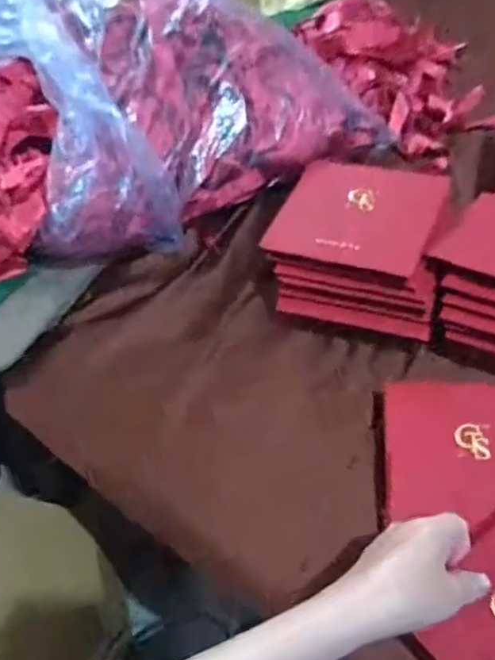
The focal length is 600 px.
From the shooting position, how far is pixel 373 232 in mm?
585

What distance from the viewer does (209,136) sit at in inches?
24.98

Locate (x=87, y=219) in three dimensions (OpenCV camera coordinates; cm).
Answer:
(-15.3, -9.9, 58.2)

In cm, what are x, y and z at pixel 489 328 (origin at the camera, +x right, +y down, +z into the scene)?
(20.5, 0.4, 54.2)

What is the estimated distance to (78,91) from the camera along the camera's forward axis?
0.565 metres

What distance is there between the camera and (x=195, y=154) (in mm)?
635

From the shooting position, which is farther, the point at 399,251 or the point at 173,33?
the point at 173,33

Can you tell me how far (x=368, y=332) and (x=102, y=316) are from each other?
0.852 feet

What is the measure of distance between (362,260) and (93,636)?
0.507 meters

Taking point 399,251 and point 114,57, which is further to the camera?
point 114,57

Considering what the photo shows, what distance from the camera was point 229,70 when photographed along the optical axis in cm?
65.6

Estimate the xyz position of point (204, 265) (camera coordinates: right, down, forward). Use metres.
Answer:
(-0.047, -0.060, 0.632)

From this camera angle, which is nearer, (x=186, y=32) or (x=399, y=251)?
(x=399, y=251)

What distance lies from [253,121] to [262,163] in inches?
1.57

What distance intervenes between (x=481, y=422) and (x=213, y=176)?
351mm

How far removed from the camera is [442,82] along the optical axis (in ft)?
2.772

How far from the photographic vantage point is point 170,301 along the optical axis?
24.53 inches

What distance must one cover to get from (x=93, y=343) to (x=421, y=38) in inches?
24.34

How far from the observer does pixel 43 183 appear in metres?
0.579

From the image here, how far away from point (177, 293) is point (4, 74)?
10.79 inches

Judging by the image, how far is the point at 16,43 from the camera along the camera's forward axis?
1.868 ft
